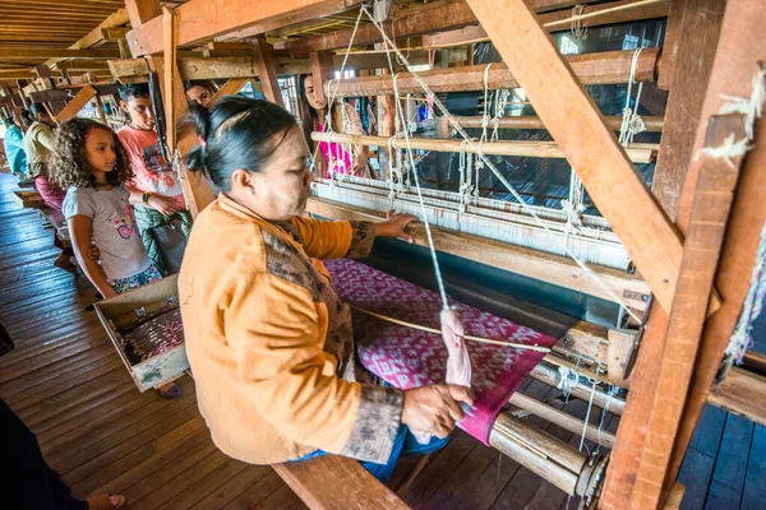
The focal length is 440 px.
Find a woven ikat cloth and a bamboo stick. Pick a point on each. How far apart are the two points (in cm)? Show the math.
Woven ikat cloth: at (428, 348), depth ~ 133.4 cm
Bamboo stick: at (485, 147), depth ~ 138.4 cm
Offset across the image ~ 64.6 cm
Depth offset = 138.4 - 133.4 = 5.0 cm
Straight-line distance = sqrt(offset across the image**2 + depth offset**2) = sqrt(64.6**2 + 5.0**2) = 64.8 cm
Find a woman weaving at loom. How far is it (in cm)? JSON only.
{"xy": [286, 310], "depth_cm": 98.3}
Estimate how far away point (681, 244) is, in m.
0.722
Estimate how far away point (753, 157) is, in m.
0.646
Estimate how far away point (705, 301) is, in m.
0.714
